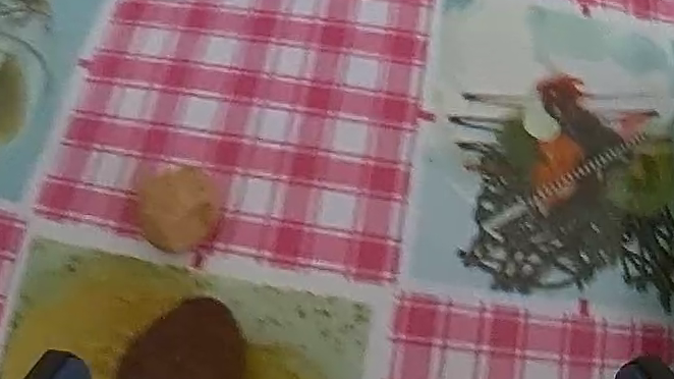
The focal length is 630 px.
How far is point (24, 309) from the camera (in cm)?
18.0
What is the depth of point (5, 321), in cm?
17.8
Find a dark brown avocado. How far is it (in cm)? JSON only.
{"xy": [181, 375], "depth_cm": 15.0}
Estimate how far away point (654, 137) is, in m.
0.218
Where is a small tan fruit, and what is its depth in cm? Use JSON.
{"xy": [179, 207], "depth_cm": 17.7}
